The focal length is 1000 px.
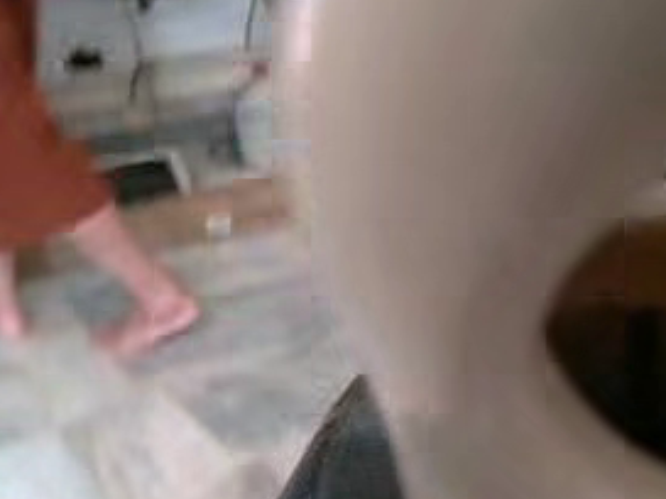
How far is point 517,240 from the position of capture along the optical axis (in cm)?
5.2

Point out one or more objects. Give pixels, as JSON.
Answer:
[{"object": "cream handle", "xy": [664, 485]}]

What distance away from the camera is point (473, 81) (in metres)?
0.050

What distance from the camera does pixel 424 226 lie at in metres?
0.053

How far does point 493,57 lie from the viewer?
4.9 centimetres

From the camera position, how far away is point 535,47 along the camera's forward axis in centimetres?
4.8

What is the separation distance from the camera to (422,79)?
0.051 m

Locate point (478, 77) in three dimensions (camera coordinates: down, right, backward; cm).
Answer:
(-0.8, 0.7, -5.0)

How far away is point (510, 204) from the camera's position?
0.168ft

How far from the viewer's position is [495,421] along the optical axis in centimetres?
5.2
